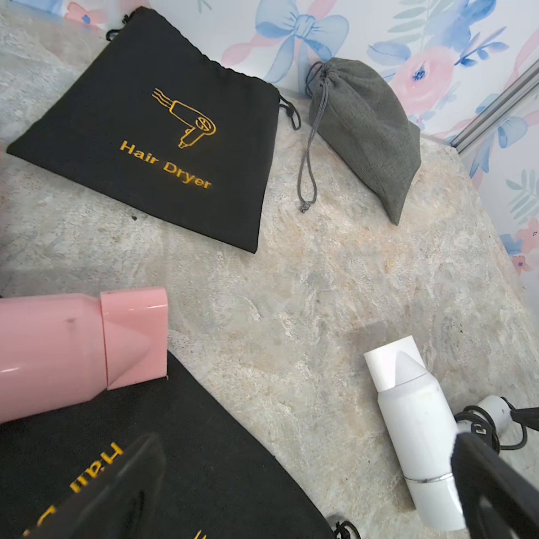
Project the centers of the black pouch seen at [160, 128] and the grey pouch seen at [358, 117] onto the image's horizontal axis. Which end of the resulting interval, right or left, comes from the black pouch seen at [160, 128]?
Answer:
left
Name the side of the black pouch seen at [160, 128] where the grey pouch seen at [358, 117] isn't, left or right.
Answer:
left
